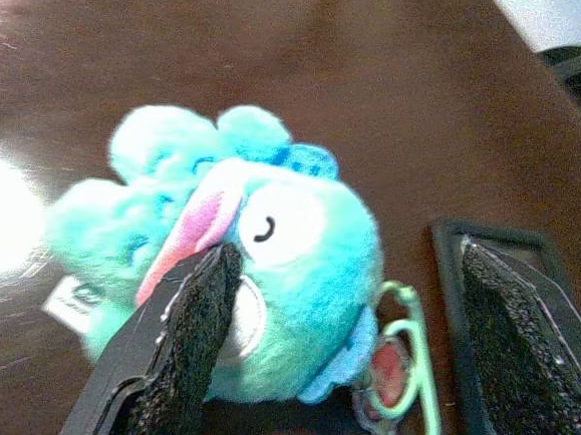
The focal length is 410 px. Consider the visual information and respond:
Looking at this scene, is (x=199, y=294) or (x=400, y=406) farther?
(x=400, y=406)

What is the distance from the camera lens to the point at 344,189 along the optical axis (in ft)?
0.395

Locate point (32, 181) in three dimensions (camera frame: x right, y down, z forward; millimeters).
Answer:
(-89, -12, 142)

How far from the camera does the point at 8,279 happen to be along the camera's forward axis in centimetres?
12.6

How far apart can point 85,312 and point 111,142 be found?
2.51 inches

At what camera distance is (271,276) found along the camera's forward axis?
0.106 metres

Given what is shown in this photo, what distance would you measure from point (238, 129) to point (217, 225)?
40 mm

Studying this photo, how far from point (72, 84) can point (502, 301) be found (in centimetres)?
16.8

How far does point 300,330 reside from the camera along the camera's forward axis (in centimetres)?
10.5

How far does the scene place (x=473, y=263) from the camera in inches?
3.84

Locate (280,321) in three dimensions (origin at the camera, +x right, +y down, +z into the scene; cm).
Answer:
(-0.2, 2.6, 10.5)

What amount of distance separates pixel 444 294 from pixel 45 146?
0.158 metres

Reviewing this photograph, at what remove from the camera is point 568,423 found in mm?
63

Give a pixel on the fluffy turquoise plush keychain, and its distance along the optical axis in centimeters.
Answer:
(267, 273), 10.7 centimeters

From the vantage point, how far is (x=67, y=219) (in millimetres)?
103

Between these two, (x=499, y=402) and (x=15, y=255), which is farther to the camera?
(x=15, y=255)

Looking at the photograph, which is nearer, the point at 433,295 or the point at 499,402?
the point at 499,402

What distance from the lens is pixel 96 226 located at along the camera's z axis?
10.3 centimetres
